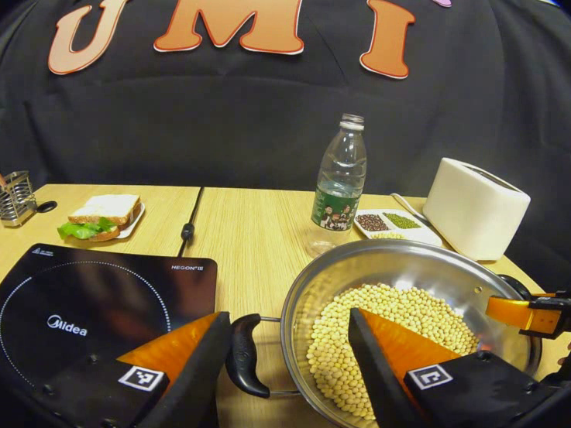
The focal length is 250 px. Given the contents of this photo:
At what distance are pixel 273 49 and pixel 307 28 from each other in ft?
0.355

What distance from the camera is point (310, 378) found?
0.145m

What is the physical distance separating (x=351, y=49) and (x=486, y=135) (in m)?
0.579

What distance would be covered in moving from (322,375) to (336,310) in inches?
3.06

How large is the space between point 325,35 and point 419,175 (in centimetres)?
54.5

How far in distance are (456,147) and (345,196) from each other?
0.652 meters

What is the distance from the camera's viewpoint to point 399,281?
0.252m

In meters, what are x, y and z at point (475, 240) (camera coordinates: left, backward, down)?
(-0.295, -0.301, 0.049)

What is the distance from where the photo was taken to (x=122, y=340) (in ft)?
0.431

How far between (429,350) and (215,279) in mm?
188

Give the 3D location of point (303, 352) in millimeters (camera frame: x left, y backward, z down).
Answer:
(-14, -168, 125)

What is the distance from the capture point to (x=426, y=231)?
39.0 cm

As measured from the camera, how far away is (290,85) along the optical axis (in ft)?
1.678

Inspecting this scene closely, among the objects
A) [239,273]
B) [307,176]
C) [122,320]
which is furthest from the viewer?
[307,176]

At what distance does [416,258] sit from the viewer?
0.806 ft

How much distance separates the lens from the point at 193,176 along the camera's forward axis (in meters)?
0.599

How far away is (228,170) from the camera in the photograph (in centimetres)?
60.6

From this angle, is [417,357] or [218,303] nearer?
[417,357]

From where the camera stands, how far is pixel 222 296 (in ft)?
0.803

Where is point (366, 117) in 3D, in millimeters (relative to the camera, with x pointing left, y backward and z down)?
(-212, -580, -287)

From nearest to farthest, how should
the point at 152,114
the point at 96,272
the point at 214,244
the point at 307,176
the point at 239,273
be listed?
the point at 96,272, the point at 239,273, the point at 214,244, the point at 152,114, the point at 307,176

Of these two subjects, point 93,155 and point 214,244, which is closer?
point 214,244
